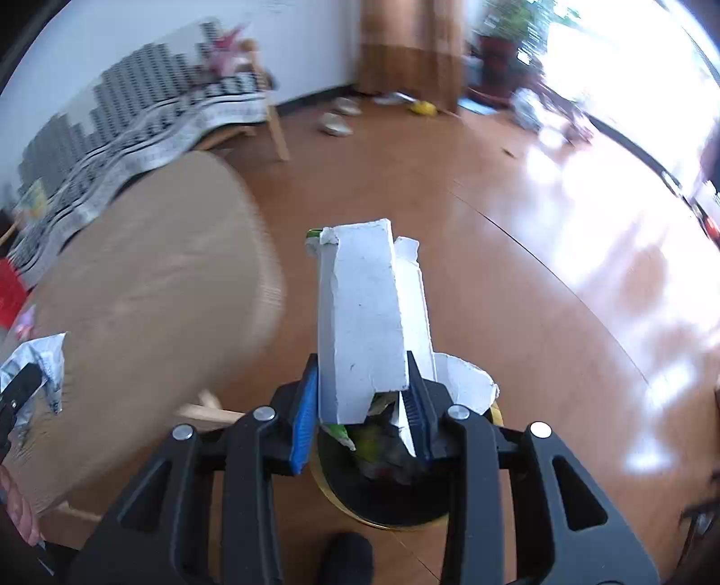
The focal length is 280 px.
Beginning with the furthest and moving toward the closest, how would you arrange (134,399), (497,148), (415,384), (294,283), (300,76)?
(300,76)
(497,148)
(294,283)
(134,399)
(415,384)

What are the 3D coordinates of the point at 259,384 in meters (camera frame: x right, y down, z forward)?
(-0.250, 0.219, 0.620)

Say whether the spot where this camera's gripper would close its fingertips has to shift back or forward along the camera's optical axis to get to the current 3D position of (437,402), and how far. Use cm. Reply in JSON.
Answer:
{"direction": "back", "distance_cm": 4.8}

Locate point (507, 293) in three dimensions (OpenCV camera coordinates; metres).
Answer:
(0.415, -0.006, 0.706)

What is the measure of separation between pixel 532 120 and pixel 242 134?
1.953 m

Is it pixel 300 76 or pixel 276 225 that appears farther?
pixel 300 76

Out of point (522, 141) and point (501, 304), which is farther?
point (522, 141)

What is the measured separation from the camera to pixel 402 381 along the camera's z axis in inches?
3.74

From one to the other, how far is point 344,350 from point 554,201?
1.238 meters

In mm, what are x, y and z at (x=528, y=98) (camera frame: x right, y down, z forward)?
(1140, -1339, 1255)

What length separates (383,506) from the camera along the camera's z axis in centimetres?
26.6

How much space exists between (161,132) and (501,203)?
52.36 inches

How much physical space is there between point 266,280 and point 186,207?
19.9 cm

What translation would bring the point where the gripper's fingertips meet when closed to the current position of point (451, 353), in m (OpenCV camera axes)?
(0.214, 0.104, 0.502)

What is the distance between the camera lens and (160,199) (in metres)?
0.326

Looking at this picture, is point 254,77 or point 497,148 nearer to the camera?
point 254,77

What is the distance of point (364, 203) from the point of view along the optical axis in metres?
0.950

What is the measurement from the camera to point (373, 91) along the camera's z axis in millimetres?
1653

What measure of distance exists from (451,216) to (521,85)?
1.662 metres

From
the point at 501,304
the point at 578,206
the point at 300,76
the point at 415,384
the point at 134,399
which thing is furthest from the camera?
the point at 300,76

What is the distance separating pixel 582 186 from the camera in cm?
98.8

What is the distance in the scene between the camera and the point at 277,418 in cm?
7.3

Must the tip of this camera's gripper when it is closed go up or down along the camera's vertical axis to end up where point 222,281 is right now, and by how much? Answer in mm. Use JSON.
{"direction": "up", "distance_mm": 48}

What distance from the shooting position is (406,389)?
9.4cm

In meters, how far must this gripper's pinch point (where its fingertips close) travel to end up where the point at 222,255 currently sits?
0.185

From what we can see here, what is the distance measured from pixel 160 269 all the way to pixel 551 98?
2.429 metres

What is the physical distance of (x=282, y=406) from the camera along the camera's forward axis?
0.260 ft
